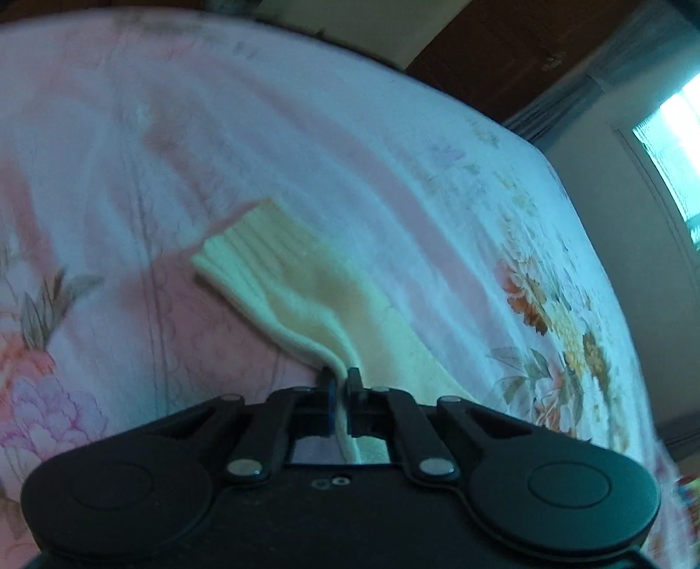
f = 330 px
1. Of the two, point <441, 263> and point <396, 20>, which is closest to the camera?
point <441, 263>
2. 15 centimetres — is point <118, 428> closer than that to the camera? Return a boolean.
true
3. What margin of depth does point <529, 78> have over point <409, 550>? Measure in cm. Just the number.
125.5
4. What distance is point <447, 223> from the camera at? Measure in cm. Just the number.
27.6
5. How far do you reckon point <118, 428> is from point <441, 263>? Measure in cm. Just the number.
23.6
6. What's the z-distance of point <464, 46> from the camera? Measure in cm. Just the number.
155.0
